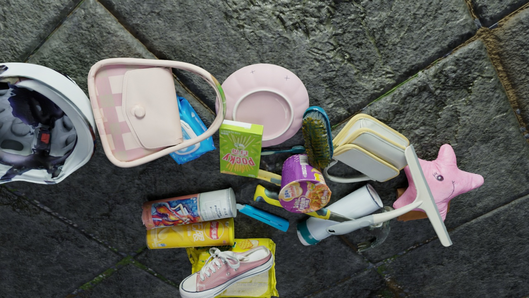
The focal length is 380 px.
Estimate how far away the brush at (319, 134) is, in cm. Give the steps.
Edges: (312, 106), (321, 170)
Physical size parallel to the image plane ≈ 13.5 cm
Size in the image = √((321 − 312)² + (170 − 106)²) = 65 px
Distance from the camera = focal length × physical size / size in the image = 380 × 13.5 / 65 = 78.9 cm
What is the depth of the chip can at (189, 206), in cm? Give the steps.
Edges: (142, 215), (236, 202)
Physical size parallel to the image plane ≈ 22.7 cm
Size in the image = √((236 − 142)² + (215 − 202)²) = 95 px
Distance from the camera = focal length × physical size / size in the image = 380 × 22.7 / 95 = 90.8 cm
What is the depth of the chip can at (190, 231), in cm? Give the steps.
Edges: (146, 235), (234, 231)
Physical size parallel to the image plane ≈ 22.2 cm
Size in the image = √((234 − 146)² + (235 − 231)²) = 88 px
Distance from the camera = focal length × physical size / size in the image = 380 × 22.2 / 88 = 95.9 cm
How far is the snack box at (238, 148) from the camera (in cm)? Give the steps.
Edges: (240, 122), (240, 176)
Physical size parallel to the image plane ≈ 11.3 cm
Size in the image = 176 − 122 = 54 px
Distance from the camera = focal length × physical size / size in the image = 380 × 11.3 / 54 = 79.5 cm
